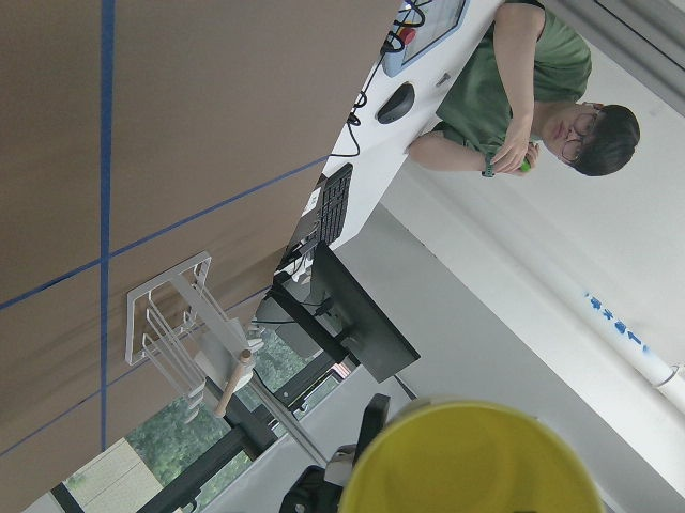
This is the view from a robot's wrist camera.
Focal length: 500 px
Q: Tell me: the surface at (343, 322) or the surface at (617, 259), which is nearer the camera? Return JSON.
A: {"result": "surface at (343, 322)"}
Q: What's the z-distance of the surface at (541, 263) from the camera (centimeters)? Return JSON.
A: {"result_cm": 249}
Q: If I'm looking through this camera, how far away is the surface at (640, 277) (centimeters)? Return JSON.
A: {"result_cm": 252}
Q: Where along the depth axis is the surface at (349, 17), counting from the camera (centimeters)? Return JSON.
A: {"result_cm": 56}
